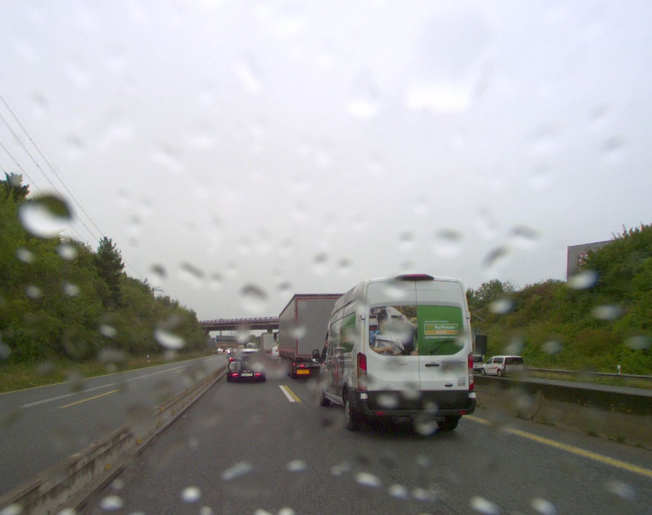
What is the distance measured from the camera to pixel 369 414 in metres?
7.38

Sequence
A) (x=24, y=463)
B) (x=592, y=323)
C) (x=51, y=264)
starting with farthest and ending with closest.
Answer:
1. (x=592, y=323)
2. (x=51, y=264)
3. (x=24, y=463)

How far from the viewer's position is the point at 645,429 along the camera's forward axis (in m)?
7.68

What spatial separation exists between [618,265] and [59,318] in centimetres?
5263

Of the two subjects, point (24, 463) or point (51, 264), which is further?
point (51, 264)

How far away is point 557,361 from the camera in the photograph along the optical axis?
4231 cm

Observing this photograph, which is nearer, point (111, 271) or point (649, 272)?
point (649, 272)

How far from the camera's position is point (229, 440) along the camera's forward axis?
23.0 feet

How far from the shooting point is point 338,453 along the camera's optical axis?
7.02 metres

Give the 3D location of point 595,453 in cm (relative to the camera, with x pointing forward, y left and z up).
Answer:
(699, -381, -281)

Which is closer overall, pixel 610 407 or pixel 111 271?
pixel 610 407

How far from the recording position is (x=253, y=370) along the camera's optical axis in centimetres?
1928

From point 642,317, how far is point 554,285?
2820cm

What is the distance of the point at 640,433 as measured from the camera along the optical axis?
7671 millimetres

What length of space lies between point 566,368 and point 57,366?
39.1m

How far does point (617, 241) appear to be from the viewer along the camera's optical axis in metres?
54.6

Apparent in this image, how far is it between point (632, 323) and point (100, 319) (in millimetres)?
43522

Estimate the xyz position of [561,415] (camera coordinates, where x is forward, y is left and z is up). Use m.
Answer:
(9.47, -4.48, -3.09)

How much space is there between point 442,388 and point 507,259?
1223cm

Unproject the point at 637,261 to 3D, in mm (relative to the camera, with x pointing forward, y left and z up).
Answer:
(49597, -28441, -971)

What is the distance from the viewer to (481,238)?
1903cm

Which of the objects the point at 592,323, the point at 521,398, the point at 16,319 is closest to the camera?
the point at 521,398

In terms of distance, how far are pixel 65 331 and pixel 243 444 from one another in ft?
83.3
